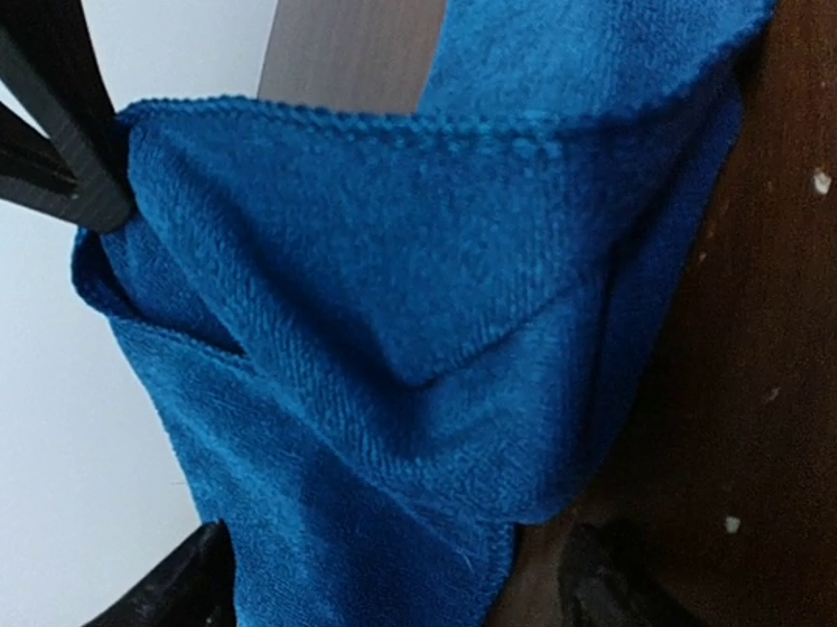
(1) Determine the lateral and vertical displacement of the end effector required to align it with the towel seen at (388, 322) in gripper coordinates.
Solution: 0.002 metres left, then 0.042 metres up
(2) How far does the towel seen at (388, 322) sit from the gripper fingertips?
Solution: 0.046 metres
